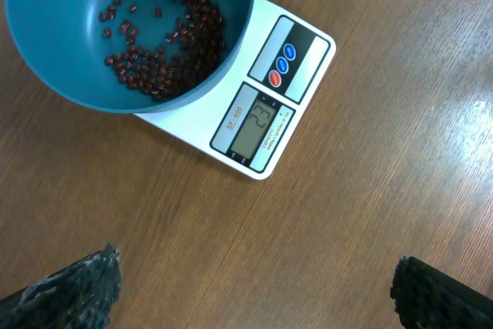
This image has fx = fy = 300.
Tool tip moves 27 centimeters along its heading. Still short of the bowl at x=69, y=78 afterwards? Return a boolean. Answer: False
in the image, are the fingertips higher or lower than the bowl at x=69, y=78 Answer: Lower.
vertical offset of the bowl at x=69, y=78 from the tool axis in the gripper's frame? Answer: Up: 3.4 centimeters.
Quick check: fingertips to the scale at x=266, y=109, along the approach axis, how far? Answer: 19.9 centimeters.
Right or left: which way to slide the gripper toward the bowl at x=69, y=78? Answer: Left.
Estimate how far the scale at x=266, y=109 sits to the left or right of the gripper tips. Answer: Right: 0.4 centimeters.
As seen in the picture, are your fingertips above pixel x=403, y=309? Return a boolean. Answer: True.
